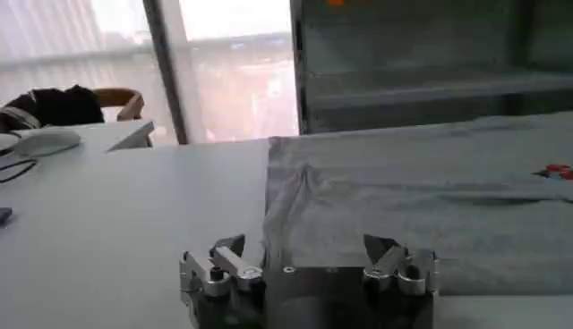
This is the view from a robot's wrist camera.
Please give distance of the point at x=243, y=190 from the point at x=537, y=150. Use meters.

0.368 metres

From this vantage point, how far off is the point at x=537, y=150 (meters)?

0.367 metres

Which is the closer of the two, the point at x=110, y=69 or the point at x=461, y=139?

the point at x=461, y=139

